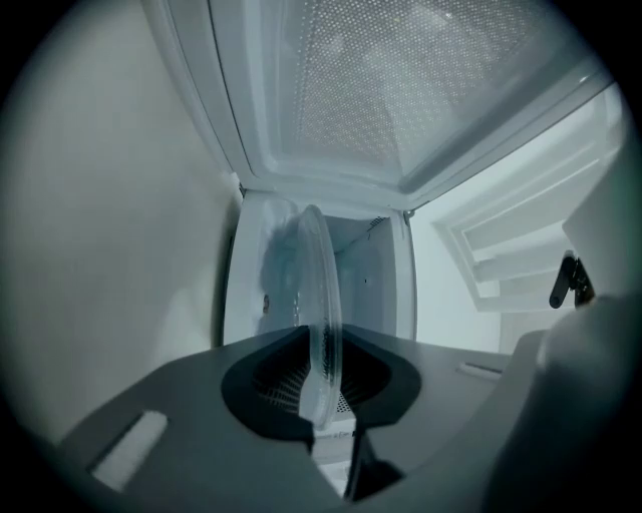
Question: What's the camera's distance to the point at (206, 344)? No need to be exact.
Answer: 13 cm or so.

Question: Please report how much more distance separates the camera from the point at (401, 308) than from the point at (189, 210). No need to be exact.
Answer: Approximately 8 cm.

Question: How far does the point at (435, 218) lie from the point of view of this shot? No need to be exact.
Answer: I'd say 68 cm.

Question: 7 cm — is the point at (231, 197) closer than that to the camera?
Answer: No.

Question: What's the z-distance of the point at (247, 274) from the camera? No need to be exact.
Answer: Maybe 16 cm.

